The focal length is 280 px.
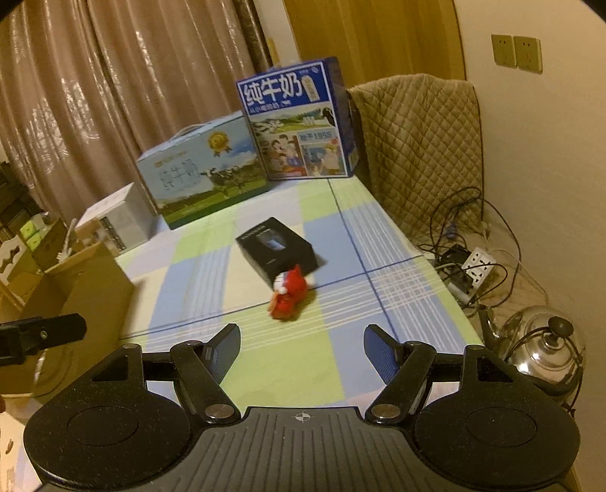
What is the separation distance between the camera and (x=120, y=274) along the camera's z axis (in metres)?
0.480

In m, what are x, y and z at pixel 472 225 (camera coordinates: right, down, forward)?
(0.582, -0.126, 0.842)

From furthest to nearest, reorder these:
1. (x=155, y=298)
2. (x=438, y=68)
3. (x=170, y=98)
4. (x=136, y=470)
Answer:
(x=170, y=98), (x=438, y=68), (x=155, y=298), (x=136, y=470)

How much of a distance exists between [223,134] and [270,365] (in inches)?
19.19

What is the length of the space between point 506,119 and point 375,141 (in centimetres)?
39.7

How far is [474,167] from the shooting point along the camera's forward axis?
0.738 metres

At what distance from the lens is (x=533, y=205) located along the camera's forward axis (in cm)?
57.2

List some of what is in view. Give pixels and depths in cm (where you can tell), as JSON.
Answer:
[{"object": "power strip", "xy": [479, 263], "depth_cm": 64.2}, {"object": "toy", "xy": [290, 293], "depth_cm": 36.1}, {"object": "quilted chair", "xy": [419, 151], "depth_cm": 69.5}, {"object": "kettle", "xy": [545, 346]}, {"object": "black box", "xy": [278, 248], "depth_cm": 42.0}]

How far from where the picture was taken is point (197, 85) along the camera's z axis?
120.9 cm

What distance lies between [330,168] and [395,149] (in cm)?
20.8

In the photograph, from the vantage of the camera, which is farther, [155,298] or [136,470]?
[155,298]

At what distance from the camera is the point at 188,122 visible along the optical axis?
1332 millimetres

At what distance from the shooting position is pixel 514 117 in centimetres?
51.9

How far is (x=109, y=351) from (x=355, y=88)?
773mm

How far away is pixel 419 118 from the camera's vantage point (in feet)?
2.118

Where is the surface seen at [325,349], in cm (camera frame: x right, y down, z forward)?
(2.7, 10.4, 32.5)

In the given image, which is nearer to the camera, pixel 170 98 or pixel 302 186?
pixel 302 186

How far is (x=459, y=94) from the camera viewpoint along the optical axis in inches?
24.09
